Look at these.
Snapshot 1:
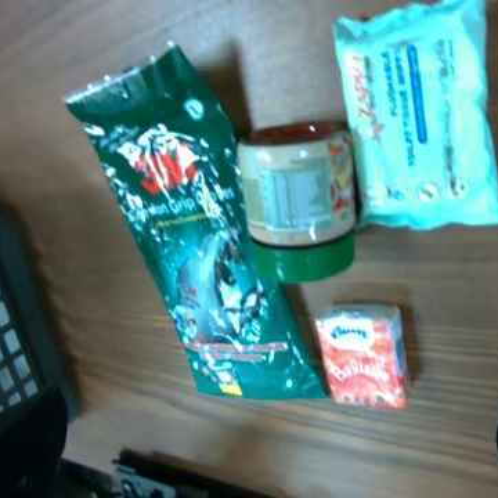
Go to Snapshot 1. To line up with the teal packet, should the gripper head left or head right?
right

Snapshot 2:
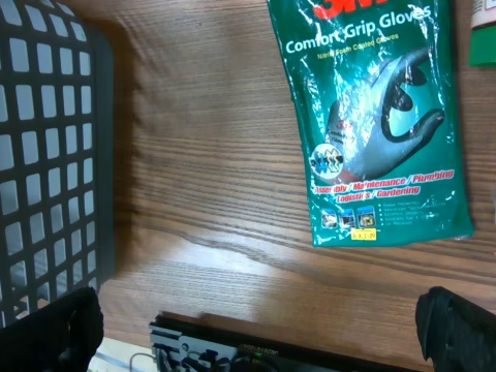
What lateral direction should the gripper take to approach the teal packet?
right

